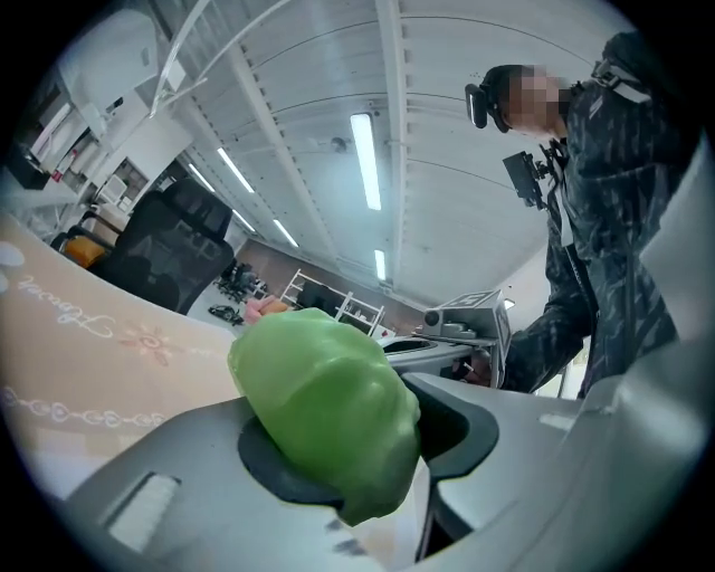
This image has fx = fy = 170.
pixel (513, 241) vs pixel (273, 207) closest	Pixel (513, 241).
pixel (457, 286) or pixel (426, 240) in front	Pixel (426, 240).
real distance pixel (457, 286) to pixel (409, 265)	1.19 metres.
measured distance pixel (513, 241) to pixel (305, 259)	5.22 metres.
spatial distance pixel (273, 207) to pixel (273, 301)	2.81 metres.
